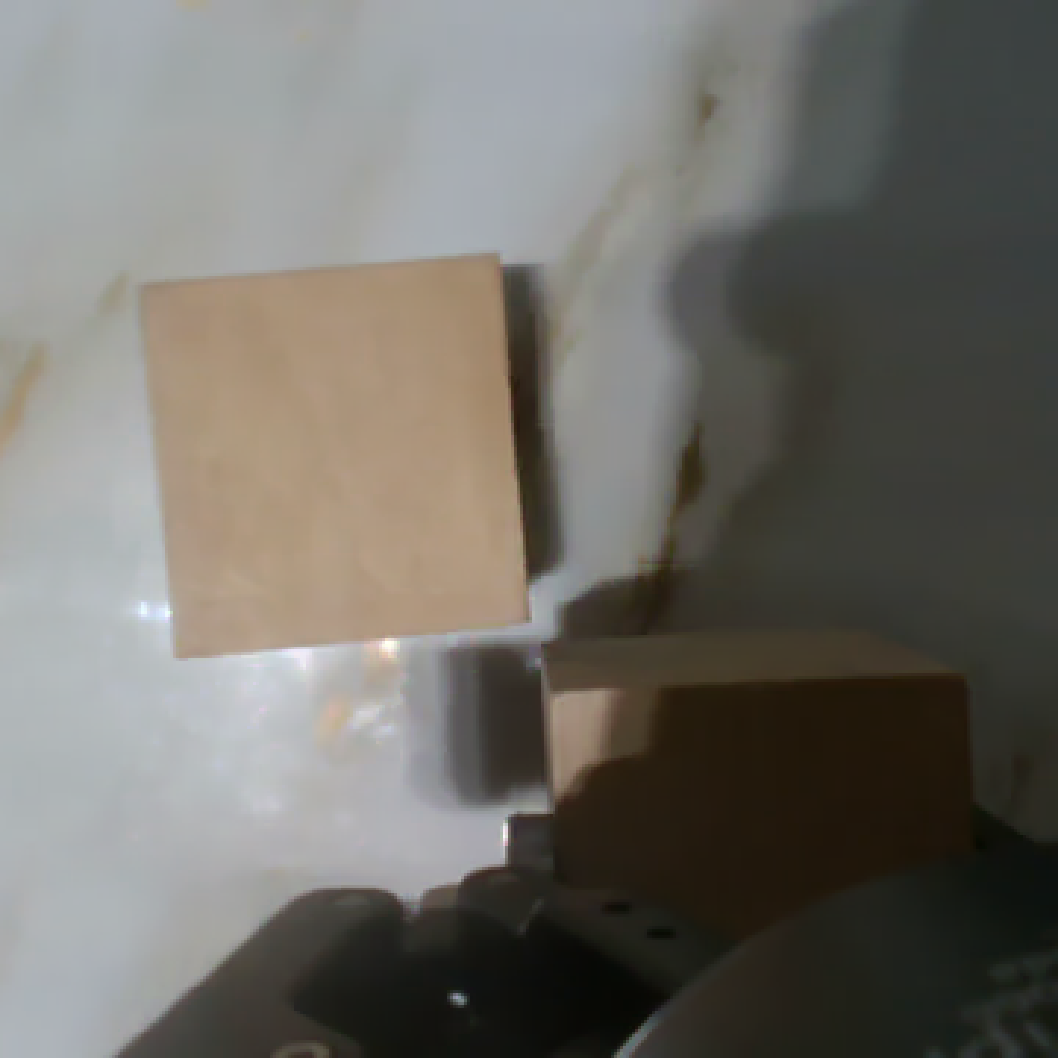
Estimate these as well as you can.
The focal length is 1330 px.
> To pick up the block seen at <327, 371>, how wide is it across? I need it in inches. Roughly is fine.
Roughly 2 in.
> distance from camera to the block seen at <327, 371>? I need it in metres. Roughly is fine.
Roughly 0.21 m.
